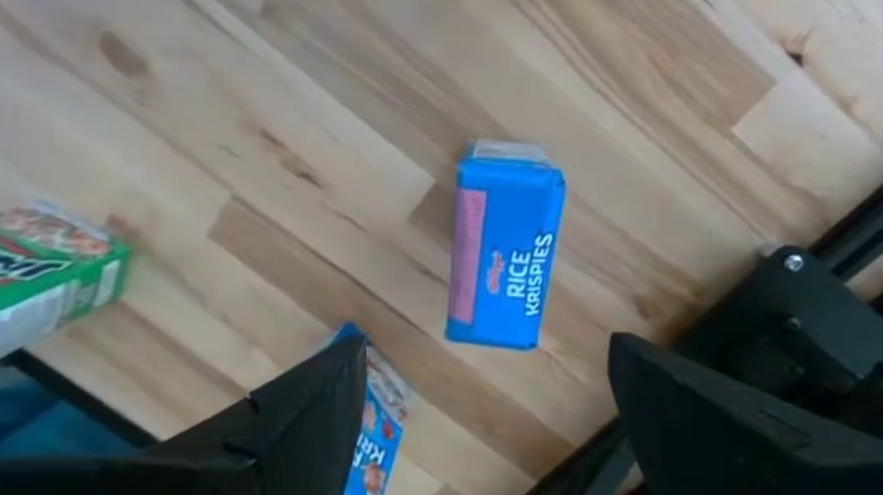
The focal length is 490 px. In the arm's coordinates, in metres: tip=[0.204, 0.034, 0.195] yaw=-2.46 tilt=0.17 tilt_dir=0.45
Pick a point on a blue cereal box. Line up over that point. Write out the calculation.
Blue cereal box: at (509, 193)
Spot straight below the gripper: (509, 252)
Gap right in the image ≈ 0.000 m
Gap up in the image ≈ 0.022 m
Image right, in the arm's axes = (cos(yaw), sin(yaw)) = (cos(-2.46), sin(-2.46)) = (-0.777, -0.630)
Image up, in the arm's axes = (-sin(yaw), cos(yaw)) = (0.630, -0.777)
Move = gap right × image right + gap up × image up = 0.000 × (-0.777, -0.630) + 0.022 × (0.630, -0.777) = (0.014, -0.017) m
New position = tip + move = (0.204, 0.034) + (0.014, -0.017) = (0.218, 0.017) m
Length of the move = √(0.014² + (-0.017)²) = 0.022 m
Already lined up (within 0.02 m)? 0.022 ≥ 0.02, so no
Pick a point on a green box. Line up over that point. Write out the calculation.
Green box: at (44, 263)
Spot straight below the gripper: (509, 252)
Gap right in the image ≈ -0.280 m
Gap up in the image ≈ -0.038 m
Image right, in the arm's axes = (cos(yaw), sin(yaw)) = (cos(-2.46), sin(-2.46)) = (-0.777, -0.630)
Image up, in the arm's axes = (-sin(yaw), cos(yaw)) = (0.630, -0.777)
Move = gap right × image right + gap up × image up = -0.280 × (-0.777, -0.630) + (-0.038) × (0.630, -0.777) = (0.194, 0.206) m
New position = tip + move = (0.204, 0.034) + (0.194, 0.206) = (0.398, 0.240) m
Length of the move = √(0.194² + 0.206²) = 0.283 m
Already lined up (within 0.02 m)? 0.283 ≥ 0.02, so no
